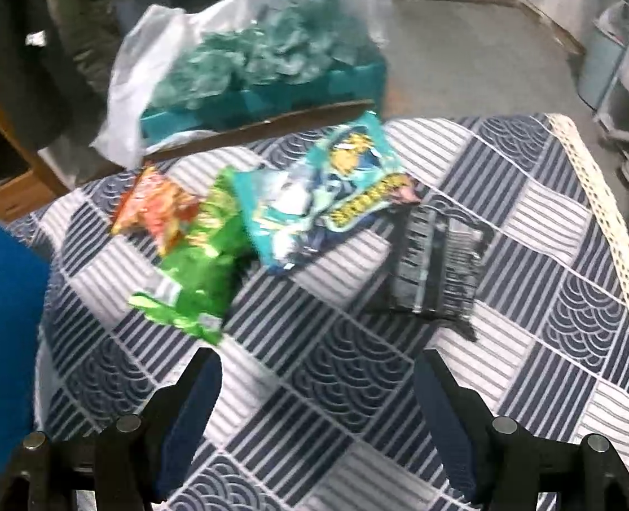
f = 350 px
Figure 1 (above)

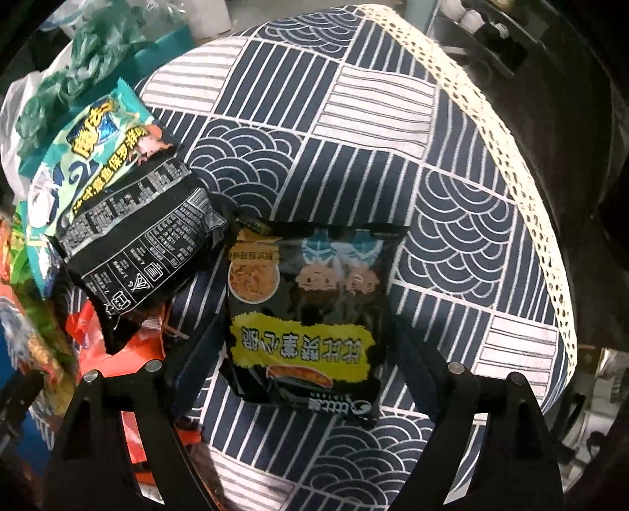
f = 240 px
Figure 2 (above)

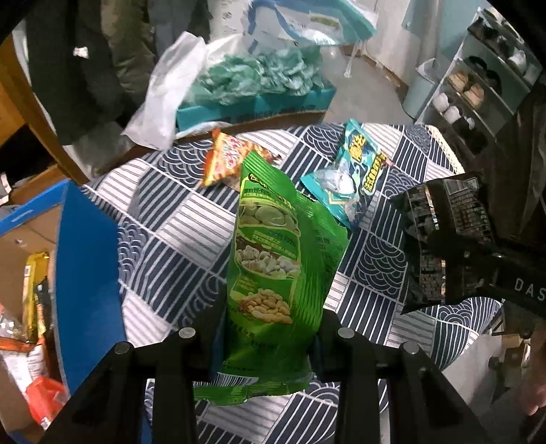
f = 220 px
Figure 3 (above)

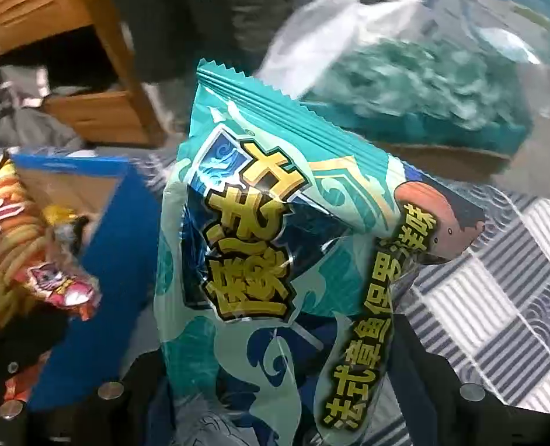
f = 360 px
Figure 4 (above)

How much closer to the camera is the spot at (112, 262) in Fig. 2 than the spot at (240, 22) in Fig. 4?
36.4 centimeters
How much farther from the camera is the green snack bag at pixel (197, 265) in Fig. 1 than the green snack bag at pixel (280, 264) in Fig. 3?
15.2 centimeters
